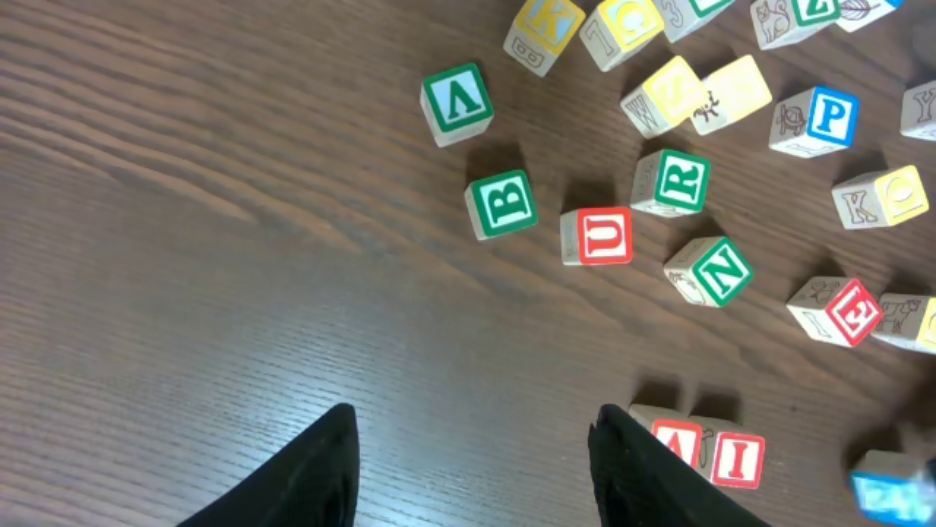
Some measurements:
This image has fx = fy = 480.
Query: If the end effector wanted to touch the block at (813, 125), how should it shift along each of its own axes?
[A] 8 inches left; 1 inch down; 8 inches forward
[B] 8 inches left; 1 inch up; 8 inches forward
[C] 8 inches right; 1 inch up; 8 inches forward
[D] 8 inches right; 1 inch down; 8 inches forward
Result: C
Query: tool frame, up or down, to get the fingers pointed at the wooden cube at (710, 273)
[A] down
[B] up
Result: A
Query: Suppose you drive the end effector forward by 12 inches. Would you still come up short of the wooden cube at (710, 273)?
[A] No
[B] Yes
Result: A
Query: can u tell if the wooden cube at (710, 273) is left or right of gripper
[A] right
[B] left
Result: A
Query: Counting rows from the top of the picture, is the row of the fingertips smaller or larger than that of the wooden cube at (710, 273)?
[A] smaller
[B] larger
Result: B
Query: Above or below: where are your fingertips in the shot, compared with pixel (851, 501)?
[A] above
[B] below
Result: A
